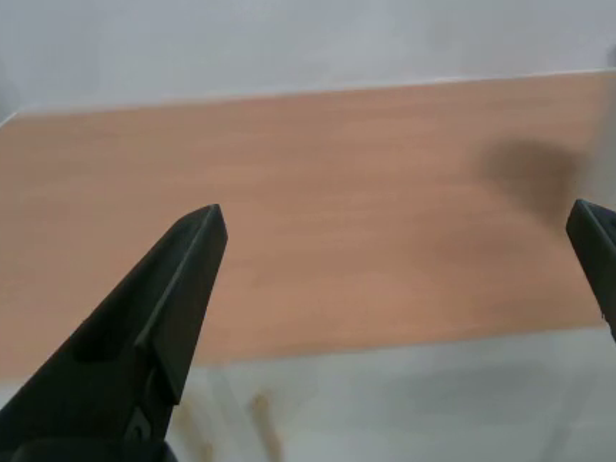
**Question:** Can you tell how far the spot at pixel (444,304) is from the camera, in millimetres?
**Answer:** About 435 mm.

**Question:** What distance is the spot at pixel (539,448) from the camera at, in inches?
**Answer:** About 25 in.

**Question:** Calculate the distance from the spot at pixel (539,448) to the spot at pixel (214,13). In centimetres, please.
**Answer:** About 86 cm.

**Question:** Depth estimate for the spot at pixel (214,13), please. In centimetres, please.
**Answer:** About 82 cm.

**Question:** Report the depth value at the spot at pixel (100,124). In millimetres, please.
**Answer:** About 848 mm.

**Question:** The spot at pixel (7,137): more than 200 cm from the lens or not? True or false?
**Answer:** False.

